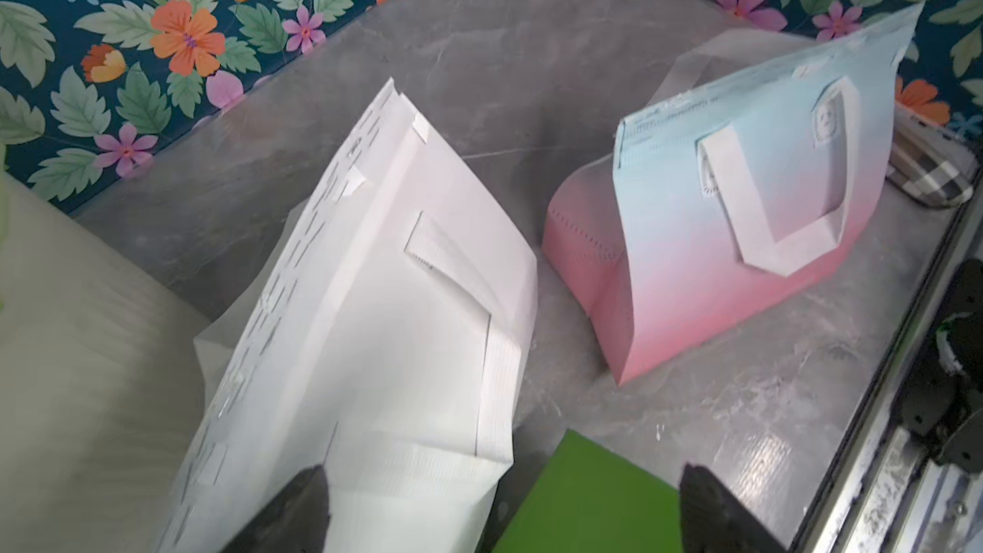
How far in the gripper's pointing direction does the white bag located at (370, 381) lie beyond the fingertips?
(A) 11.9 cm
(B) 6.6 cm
A
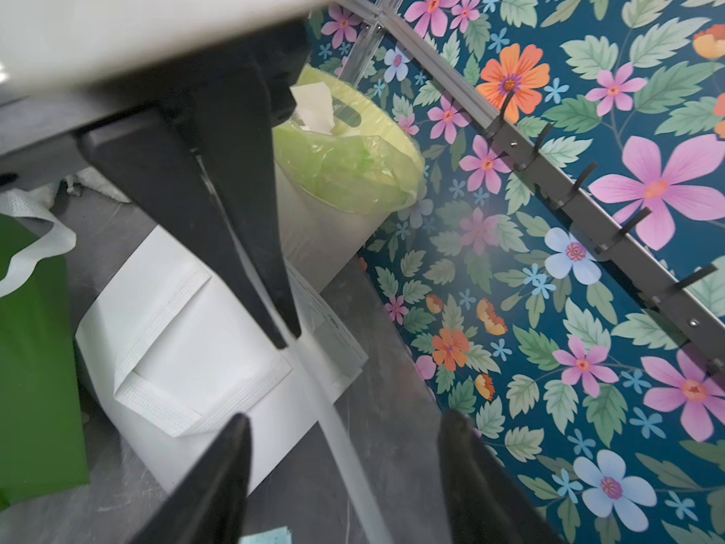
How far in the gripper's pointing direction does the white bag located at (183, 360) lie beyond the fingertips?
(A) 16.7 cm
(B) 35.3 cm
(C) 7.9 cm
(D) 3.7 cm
A
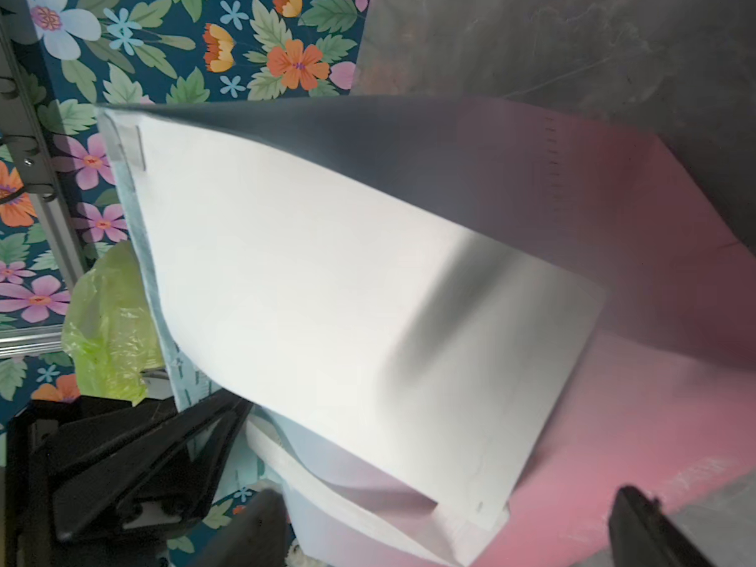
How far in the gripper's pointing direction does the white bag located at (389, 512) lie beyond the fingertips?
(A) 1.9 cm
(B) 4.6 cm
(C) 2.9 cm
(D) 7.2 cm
B
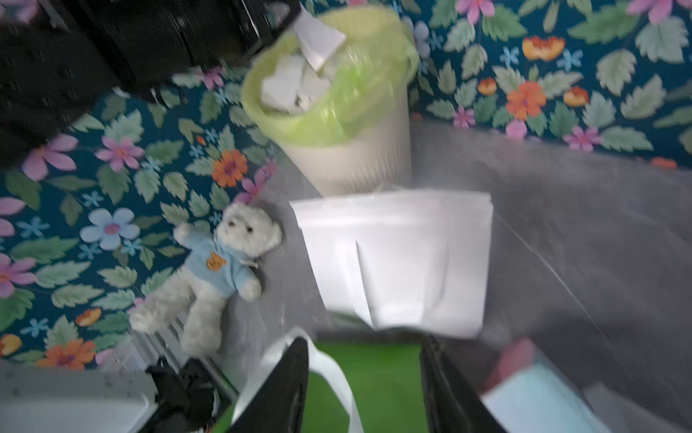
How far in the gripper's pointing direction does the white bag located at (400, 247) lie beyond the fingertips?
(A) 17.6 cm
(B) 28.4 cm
A
